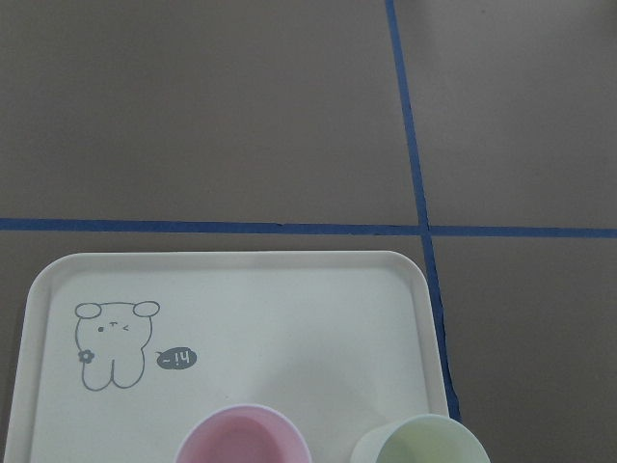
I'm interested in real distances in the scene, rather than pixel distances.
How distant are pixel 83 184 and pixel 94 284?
3.43 inches

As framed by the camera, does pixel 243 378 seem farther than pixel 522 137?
No

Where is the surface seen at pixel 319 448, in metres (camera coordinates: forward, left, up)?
(0.329, -0.008, -0.157)

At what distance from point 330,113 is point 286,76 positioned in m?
0.058

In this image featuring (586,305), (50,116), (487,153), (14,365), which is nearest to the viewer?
(14,365)

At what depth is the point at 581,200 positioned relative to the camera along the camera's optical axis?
45.9 cm

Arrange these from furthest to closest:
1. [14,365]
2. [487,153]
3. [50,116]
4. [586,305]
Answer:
[487,153] > [586,305] > [50,116] > [14,365]

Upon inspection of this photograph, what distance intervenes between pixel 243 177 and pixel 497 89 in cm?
30.3

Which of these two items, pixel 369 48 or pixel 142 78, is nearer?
pixel 142 78

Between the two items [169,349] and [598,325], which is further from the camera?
[598,325]

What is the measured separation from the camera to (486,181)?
0.445 meters

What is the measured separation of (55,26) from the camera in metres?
0.420

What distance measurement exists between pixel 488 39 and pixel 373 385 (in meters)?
0.414

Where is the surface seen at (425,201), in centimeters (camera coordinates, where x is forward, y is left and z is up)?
(42.4, -11.0, 3.1)

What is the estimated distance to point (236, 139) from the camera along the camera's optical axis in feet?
1.350

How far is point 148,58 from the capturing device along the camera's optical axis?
42.6cm

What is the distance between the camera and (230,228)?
1.245ft

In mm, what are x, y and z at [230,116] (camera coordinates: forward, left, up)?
(419, 73, 110)

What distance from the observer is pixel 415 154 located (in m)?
0.441

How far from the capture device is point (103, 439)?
30.6 cm

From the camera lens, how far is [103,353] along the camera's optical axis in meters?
0.326

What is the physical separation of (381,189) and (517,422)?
0.228 m

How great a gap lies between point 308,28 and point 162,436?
40.8 cm
